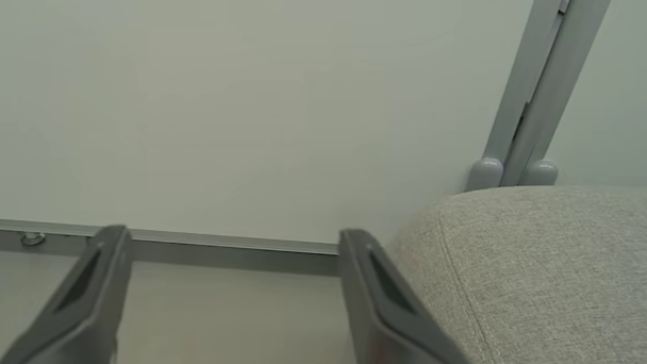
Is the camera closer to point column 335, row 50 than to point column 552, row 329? no
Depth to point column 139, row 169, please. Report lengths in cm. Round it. 69
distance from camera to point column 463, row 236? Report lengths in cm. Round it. 40
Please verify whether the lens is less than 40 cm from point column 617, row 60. no
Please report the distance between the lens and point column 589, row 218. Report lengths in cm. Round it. 40
